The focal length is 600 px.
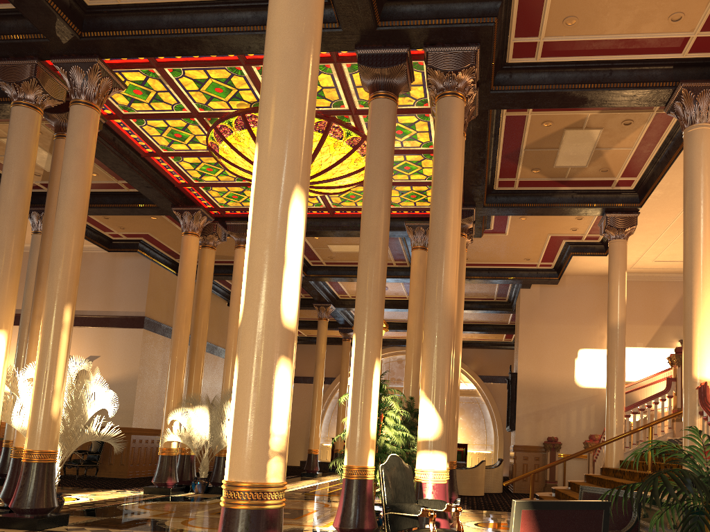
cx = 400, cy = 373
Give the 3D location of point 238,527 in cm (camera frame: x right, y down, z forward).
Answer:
(-90, 86, 334)

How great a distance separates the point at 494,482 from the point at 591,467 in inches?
144

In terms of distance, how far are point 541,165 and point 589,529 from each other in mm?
8753

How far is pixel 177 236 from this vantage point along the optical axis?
15.3m

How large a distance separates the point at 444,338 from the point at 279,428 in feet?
11.9

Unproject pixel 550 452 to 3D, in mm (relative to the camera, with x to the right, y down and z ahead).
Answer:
(4116, 2187, 16592)

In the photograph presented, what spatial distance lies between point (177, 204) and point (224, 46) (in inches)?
227

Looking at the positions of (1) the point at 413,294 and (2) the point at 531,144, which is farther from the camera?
(1) the point at 413,294

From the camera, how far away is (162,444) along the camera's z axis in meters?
11.7

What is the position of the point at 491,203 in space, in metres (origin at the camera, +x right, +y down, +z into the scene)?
(1.71, -3.34, 11.84)

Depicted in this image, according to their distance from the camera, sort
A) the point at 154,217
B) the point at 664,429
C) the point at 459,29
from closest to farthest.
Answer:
the point at 459,29
the point at 664,429
the point at 154,217

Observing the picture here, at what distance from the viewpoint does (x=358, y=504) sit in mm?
6679

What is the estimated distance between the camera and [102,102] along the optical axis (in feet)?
26.1

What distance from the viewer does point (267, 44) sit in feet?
12.3

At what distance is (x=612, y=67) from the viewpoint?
7.79 metres

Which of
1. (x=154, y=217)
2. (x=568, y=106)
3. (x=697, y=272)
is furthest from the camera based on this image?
(x=154, y=217)

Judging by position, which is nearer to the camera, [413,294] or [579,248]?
[413,294]

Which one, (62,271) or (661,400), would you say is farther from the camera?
(661,400)

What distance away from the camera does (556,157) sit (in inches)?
408

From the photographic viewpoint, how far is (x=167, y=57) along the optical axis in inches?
318

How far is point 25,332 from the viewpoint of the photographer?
12.7 m

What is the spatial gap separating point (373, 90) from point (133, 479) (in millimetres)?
12356

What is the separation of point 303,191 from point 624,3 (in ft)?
17.4
